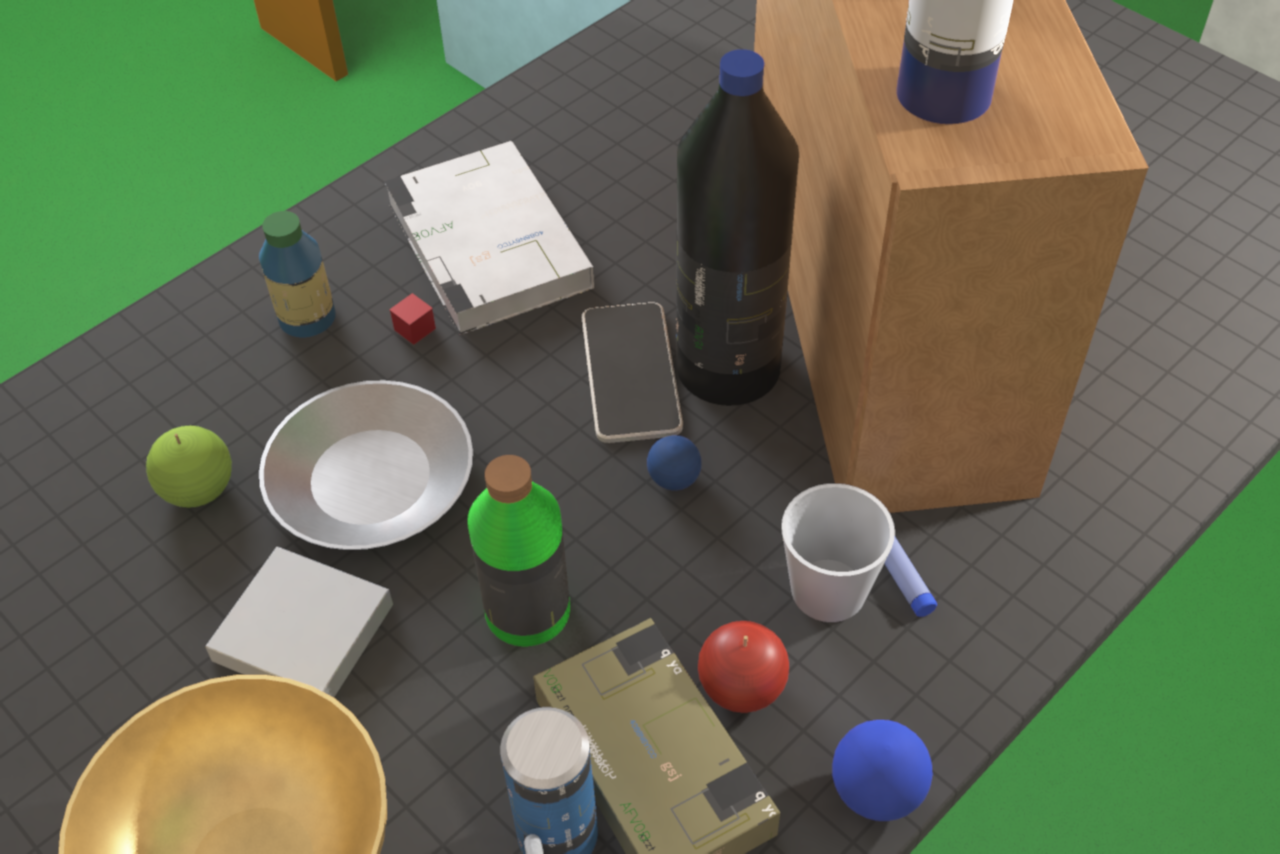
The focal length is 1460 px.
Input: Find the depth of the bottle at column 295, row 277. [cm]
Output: ~120.8 centimetres
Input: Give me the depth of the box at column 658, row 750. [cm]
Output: ~97.4 centimetres
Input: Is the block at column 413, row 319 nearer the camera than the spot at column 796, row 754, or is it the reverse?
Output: The spot at column 796, row 754
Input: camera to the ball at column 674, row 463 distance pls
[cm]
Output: ~112.2 centimetres
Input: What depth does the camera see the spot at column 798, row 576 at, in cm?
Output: ~103.8 centimetres
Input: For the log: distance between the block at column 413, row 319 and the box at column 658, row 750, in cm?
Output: ~45.3 centimetres
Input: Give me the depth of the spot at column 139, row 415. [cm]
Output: ~121.1 centimetres
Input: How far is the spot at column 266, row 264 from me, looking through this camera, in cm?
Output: ~120.6 centimetres
